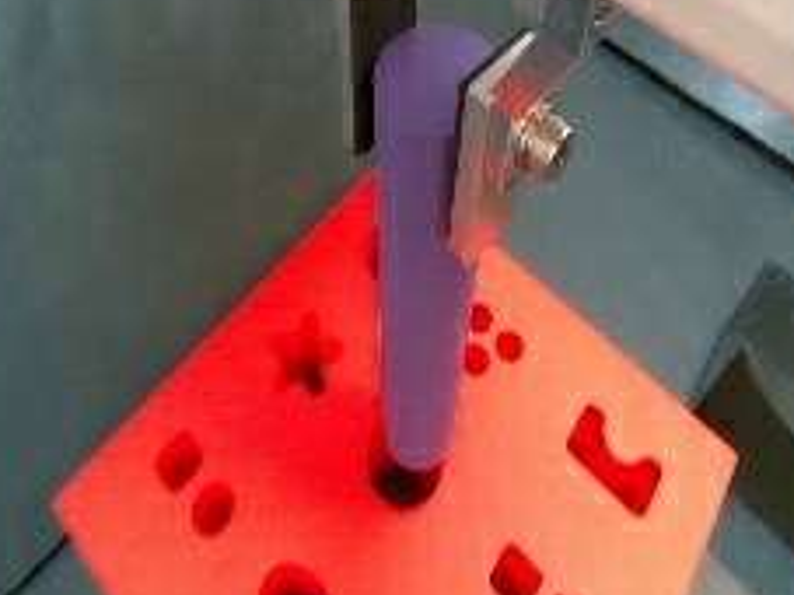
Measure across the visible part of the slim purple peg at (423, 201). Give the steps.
True size ≈ 14.8 cm
Endpoints: (407, 466), (434, 26)
Size in the image = sqrt((434 - 407)^2 + (466 - 26)^2) = 441 px
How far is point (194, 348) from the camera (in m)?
0.312
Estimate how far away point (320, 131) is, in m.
0.353
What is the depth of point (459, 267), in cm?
16.3
